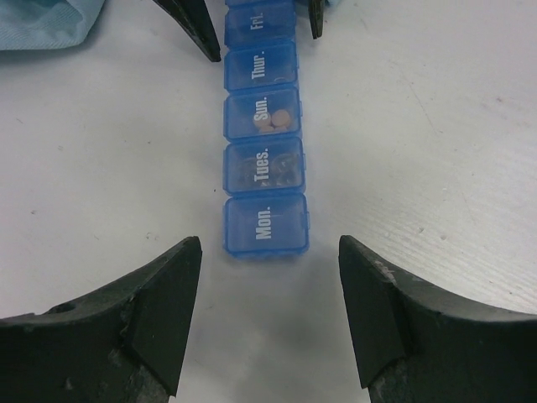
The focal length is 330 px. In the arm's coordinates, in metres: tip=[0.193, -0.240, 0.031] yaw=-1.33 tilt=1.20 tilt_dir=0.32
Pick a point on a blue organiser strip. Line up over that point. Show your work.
Blue organiser strip: pixel (265, 211)
Where the gripper would land: (268, 243)
Offset right in the picture: about -0.001 m
Offset up in the picture: about 0.015 m
Picture right, in the arm's axes = (cos(yaw), sin(yaw)) = (cos(-1.33), sin(-1.33)) = (0.238, -0.971)
Picture up, in the arm's axes = (-sin(yaw), cos(yaw)) = (0.971, 0.238)
Move = offset right * picture right + offset up * picture up = -0.001 * (0.238, -0.971) + 0.015 * (0.971, 0.238) = (0.014, 0.005) m
New position = tip + move = (0.193, -0.240) + (0.014, 0.005) = (0.207, -0.235) m
Distance to move = sqrt(0.014^2 + 0.005^2) = 0.015 m
Lined up before the move (within 0.02 m)? 0.015 < 0.02, so yes
